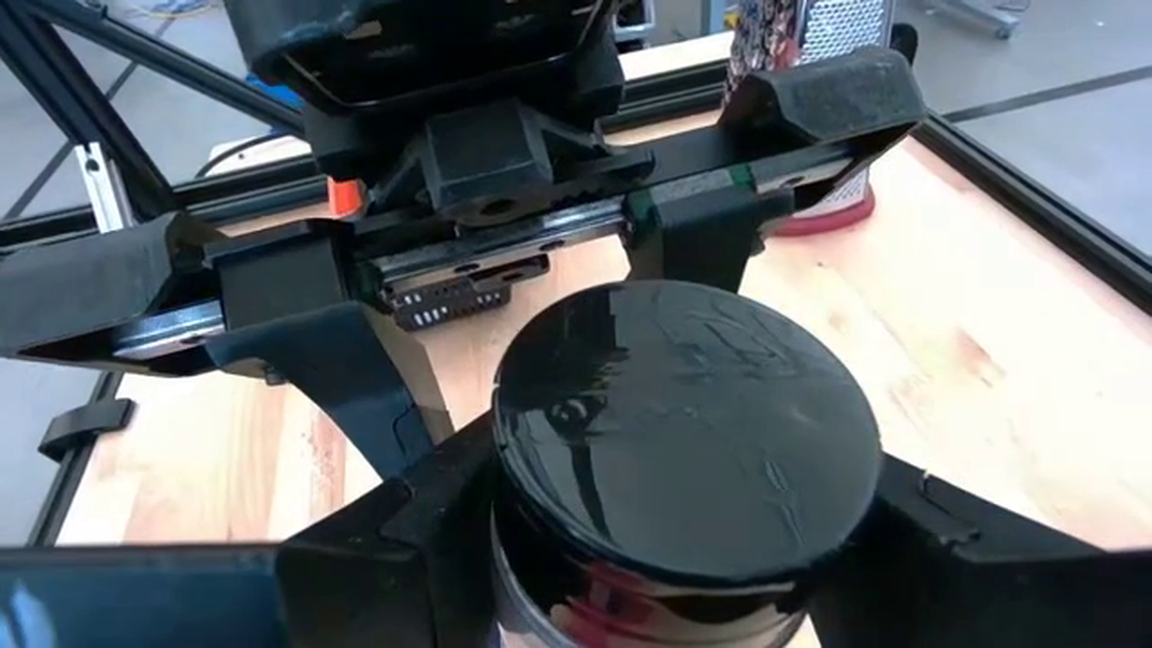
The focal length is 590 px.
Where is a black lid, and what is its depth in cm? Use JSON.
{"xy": [690, 440], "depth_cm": 7.1}
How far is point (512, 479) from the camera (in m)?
0.068
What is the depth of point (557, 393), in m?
0.076
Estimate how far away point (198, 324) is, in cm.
10.7
